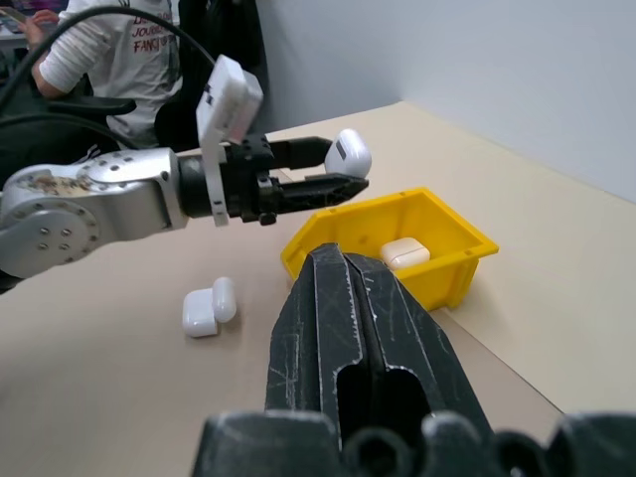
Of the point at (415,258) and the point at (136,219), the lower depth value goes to the point at (136,219).
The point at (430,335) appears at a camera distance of 2.5in.
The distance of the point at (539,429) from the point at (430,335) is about 11.4in.
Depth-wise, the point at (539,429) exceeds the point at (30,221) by 1.7in.
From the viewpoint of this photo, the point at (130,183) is 10.2in away.
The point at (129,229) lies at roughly 10.9in from the camera.
